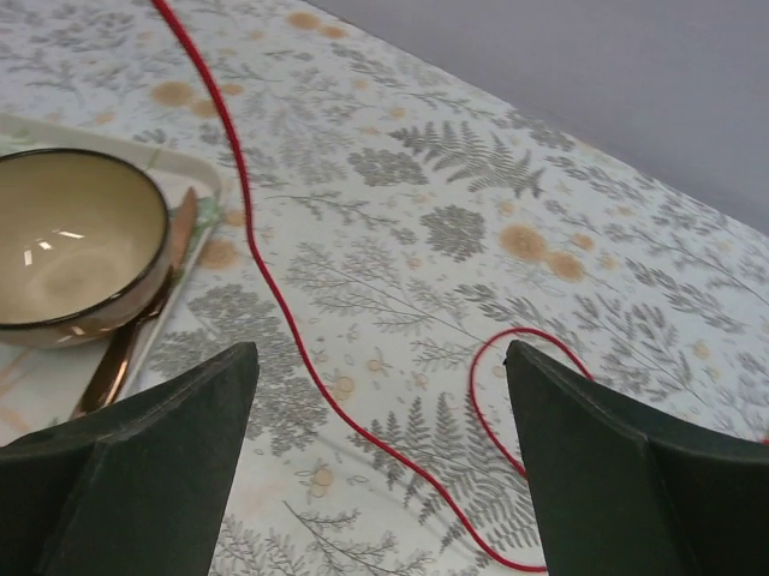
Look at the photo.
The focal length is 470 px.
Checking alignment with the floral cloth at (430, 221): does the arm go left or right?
right

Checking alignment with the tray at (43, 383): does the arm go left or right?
left

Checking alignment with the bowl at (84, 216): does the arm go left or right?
left

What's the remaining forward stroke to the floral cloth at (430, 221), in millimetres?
About 226 millimetres, forward only.

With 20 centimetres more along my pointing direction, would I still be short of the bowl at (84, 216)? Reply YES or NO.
NO

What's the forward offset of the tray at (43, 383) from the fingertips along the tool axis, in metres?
That'd be 0.055 metres.

